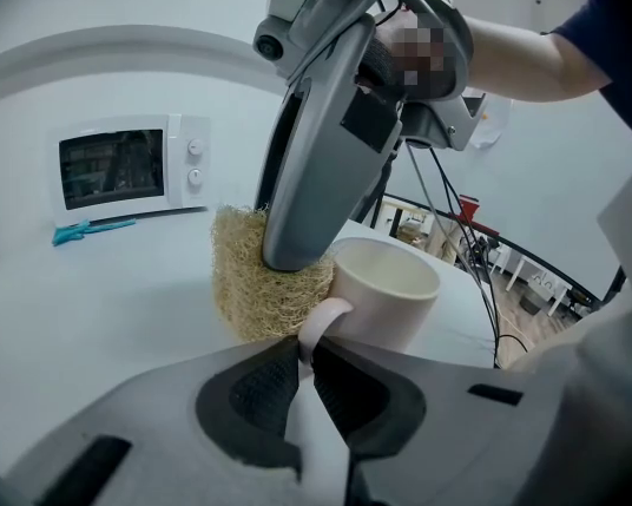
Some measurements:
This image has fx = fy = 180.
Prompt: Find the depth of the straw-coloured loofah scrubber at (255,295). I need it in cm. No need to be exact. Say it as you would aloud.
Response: nine centimetres

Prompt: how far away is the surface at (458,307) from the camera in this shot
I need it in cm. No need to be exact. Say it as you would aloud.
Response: twenty-four centimetres

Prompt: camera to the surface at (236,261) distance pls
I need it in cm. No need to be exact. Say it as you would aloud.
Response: eight centimetres

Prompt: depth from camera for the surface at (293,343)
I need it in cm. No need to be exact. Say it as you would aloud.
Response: ten centimetres

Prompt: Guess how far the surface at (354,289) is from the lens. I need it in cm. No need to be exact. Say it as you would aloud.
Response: eleven centimetres

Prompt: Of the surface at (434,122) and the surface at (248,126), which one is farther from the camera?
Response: the surface at (248,126)

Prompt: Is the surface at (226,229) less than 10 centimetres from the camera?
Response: yes

